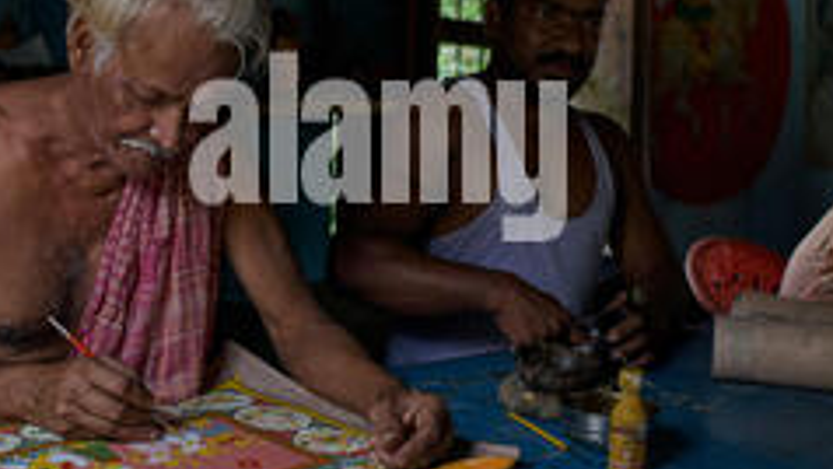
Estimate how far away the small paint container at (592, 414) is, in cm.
168.1
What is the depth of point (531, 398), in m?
1.809
